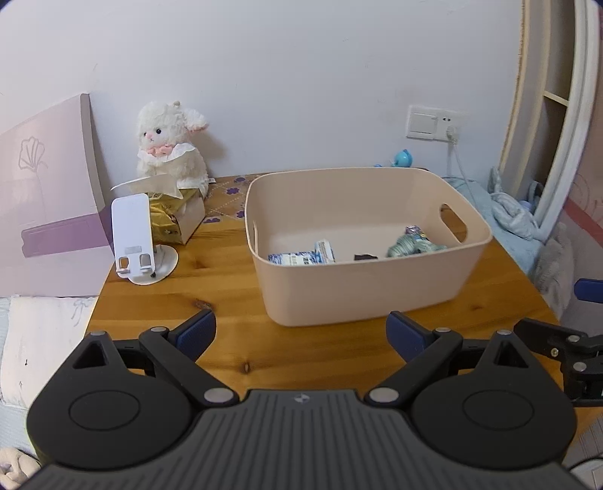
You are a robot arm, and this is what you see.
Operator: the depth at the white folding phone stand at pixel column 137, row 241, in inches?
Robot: Approx. 14.1 in.
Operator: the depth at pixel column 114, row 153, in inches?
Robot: Approx. 22.3 in.
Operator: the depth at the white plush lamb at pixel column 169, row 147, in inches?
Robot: Approx. 19.3 in.
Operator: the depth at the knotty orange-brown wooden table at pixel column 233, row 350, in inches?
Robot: Approx. 12.3 in.
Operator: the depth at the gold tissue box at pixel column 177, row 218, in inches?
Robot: Approx. 17.1 in.
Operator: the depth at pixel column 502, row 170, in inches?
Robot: Approx. 29.4 in.
